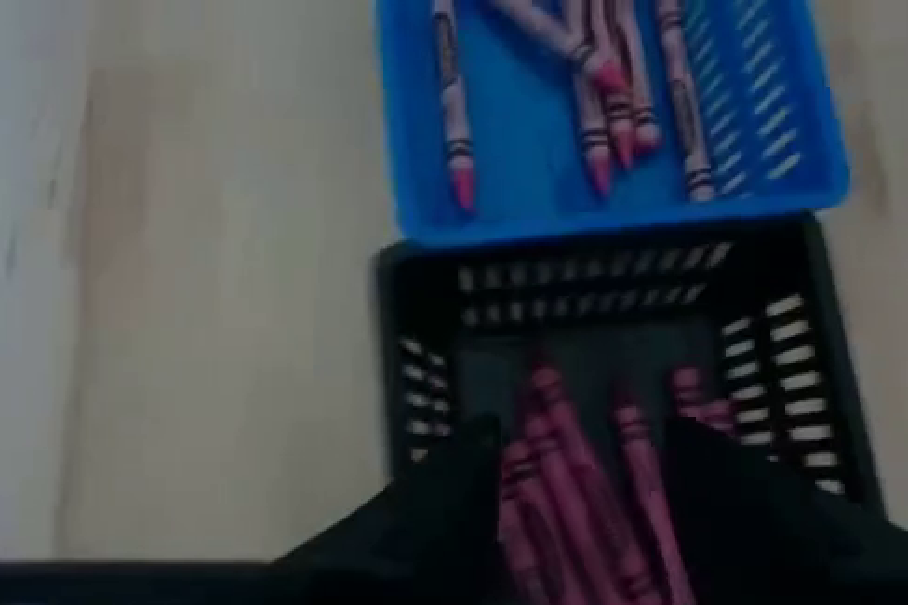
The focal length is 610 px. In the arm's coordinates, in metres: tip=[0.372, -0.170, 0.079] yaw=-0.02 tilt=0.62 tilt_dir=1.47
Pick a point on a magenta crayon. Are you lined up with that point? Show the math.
Magenta crayon: pixel (629, 417)
Where the gripper would land if it went straight down: (555, 471)
Gap right in the picture: about 0.024 m
Gap up in the picture: about 0.016 m
Picture right, in the arm's axes = (cos(yaw), sin(yaw)) = (cos(-0.02), sin(-0.02)) = (1.000, -0.020)
Picture up, in the arm's axes = (-sin(yaw), cos(yaw)) = (0.020, 1.000)
Move = gap right * picture right + gap up * picture up = 0.024 * (1.000, -0.020) + 0.016 * (0.020, 1.000) = (0.024, 0.016) m
Target = tip + move = (0.372, -0.170) + (0.024, 0.016) = (0.396, -0.154) m
Distance to move = sqrt(0.024^2 + 0.016^2) = 0.029 m
Lined up (within 0.02 m)? 0.029 >= 0.02, so no
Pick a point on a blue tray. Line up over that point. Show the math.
Blue tray: pixel (774, 131)
Where the gripper would land if it went straight down: (555, 471)
Gap right in the picture: about 0.060 m
Gap up in the picture: about 0.092 m
Picture right, in the arm's axes = (cos(yaw), sin(yaw)) = (cos(-0.02), sin(-0.02)) = (1.000, -0.020)
Picture up, in the arm's axes = (-sin(yaw), cos(yaw)) = (0.020, 1.000)
Move = gap right * picture right + gap up * picture up = 0.060 * (1.000, -0.020) + 0.092 * (0.020, 1.000) = (0.062, 0.091) m
Target = tip + move = (0.372, -0.170) + (0.062, 0.091) = (0.434, -0.079) m
Distance to move = sqrt(0.062^2 + 0.091^2) = 0.110 m
Lined up to begin with (within 0.02 m)? 0.110 >= 0.02, so no
